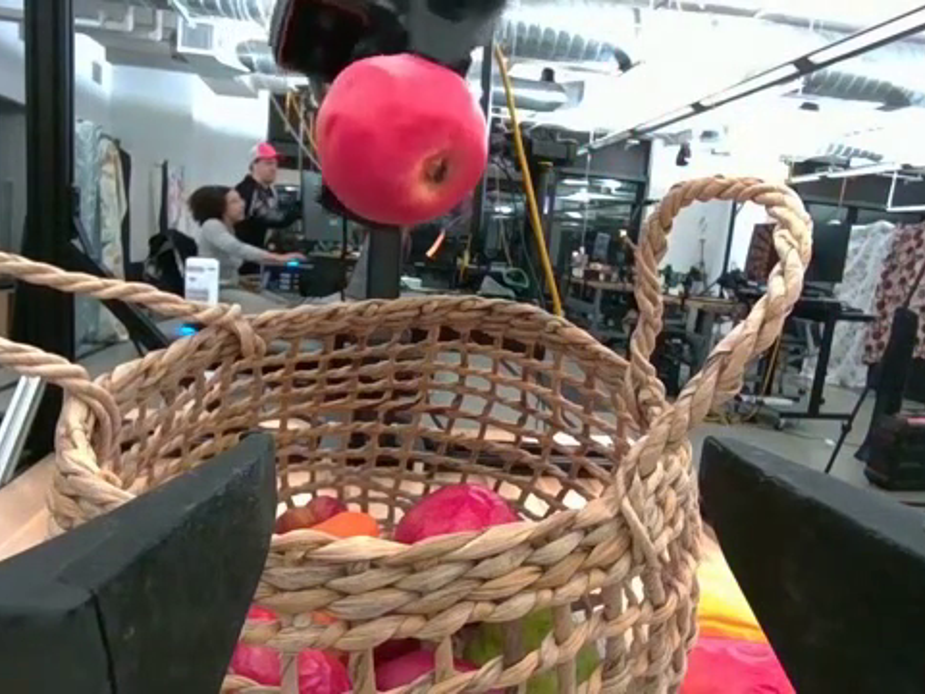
Operator: How far do the arm's fingertips sit from the red apple near <397, 141>, in centimetres? No need to be exact.
Robot: Approx. 17 centimetres
